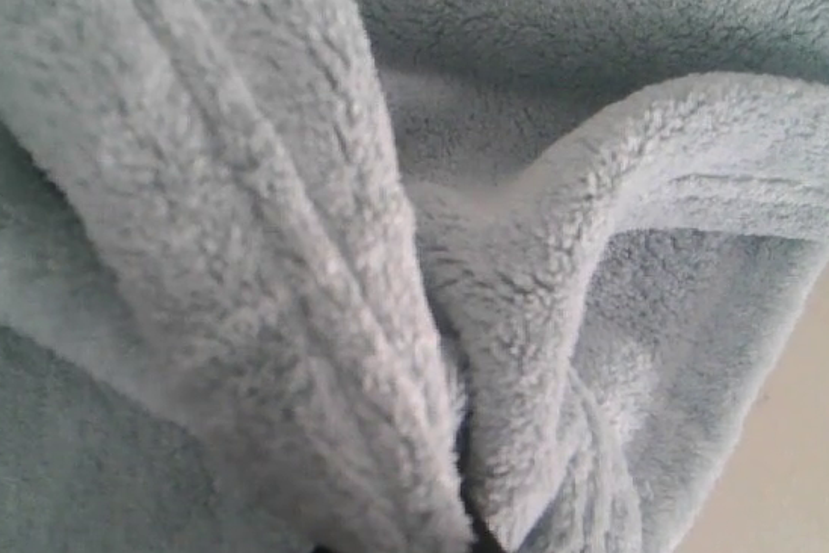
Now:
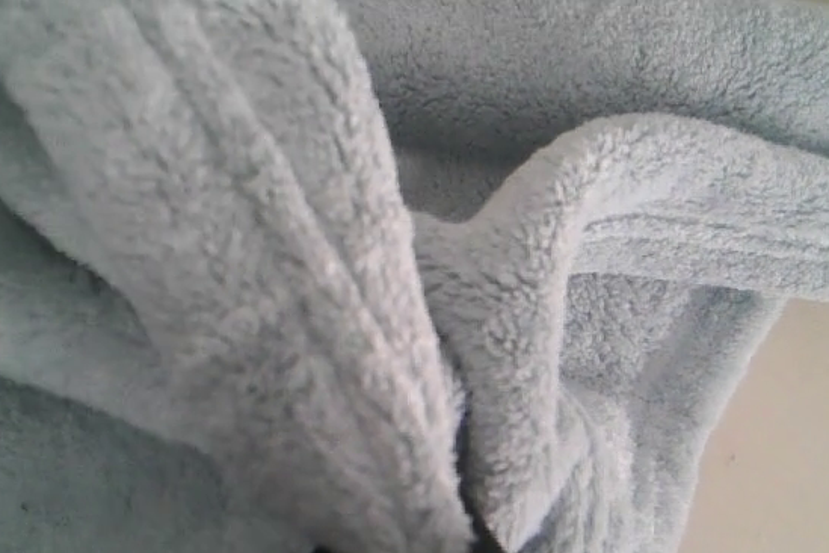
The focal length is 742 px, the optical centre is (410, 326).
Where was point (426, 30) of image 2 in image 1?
out of view
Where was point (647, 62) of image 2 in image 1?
out of view
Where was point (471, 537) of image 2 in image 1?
on the gripper
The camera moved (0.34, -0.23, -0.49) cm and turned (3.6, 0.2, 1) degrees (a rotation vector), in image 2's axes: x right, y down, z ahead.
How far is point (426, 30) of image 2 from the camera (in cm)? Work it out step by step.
Same point in image 1: out of view, so can't triangulate
Depth by eye ≈ 15.9 cm
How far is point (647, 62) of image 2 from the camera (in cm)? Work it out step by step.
Same point in image 1: out of view, so can't triangulate
Depth by eye ≈ 15.8 cm
